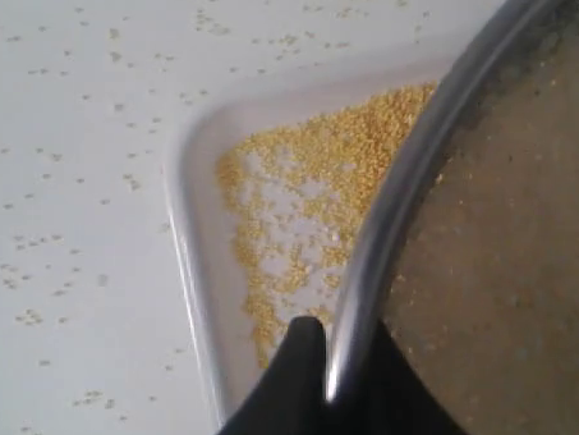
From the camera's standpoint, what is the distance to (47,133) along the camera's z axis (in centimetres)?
23.7

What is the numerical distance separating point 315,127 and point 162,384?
0.11m

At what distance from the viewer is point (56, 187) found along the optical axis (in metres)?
0.24

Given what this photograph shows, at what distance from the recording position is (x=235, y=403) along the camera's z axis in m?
0.23

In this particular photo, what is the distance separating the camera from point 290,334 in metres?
0.11

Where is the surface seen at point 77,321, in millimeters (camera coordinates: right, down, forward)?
(-76, 37, 234)

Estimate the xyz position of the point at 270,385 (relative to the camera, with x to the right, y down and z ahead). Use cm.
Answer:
(-0.3, 2.4, 9.1)

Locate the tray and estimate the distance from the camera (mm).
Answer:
[196,289], 230 mm

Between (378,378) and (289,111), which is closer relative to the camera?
(378,378)

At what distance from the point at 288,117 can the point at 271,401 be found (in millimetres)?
157

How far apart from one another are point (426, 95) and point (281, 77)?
54 mm

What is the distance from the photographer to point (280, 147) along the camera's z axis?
0.757 ft

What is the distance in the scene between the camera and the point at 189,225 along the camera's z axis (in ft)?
0.76

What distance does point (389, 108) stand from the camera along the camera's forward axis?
228mm

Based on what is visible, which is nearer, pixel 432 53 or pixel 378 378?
pixel 378 378

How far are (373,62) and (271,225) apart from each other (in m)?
0.07

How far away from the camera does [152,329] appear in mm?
234
